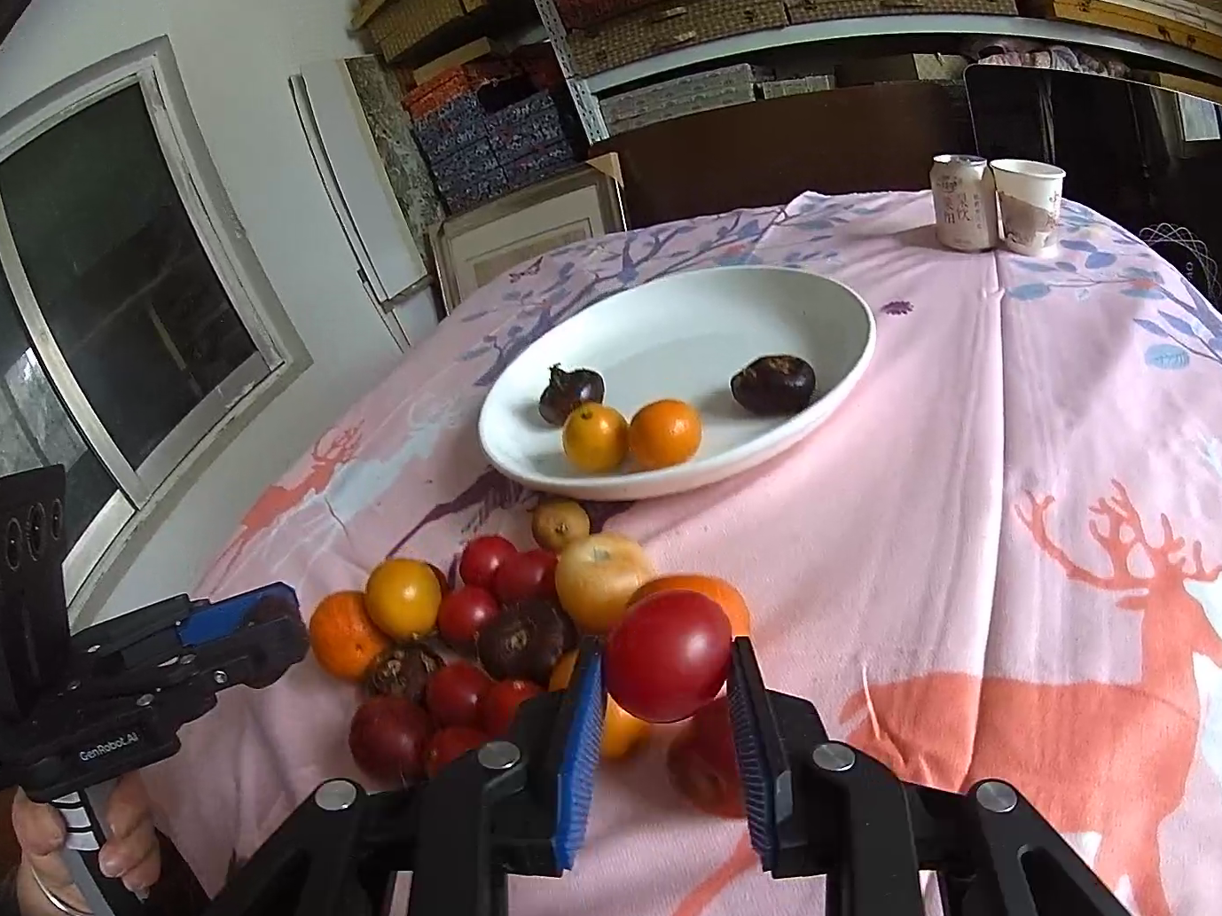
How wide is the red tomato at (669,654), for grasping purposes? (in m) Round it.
0.03

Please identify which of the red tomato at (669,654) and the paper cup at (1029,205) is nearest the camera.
red tomato

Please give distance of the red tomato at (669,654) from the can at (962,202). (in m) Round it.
0.50

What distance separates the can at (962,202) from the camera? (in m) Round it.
0.39

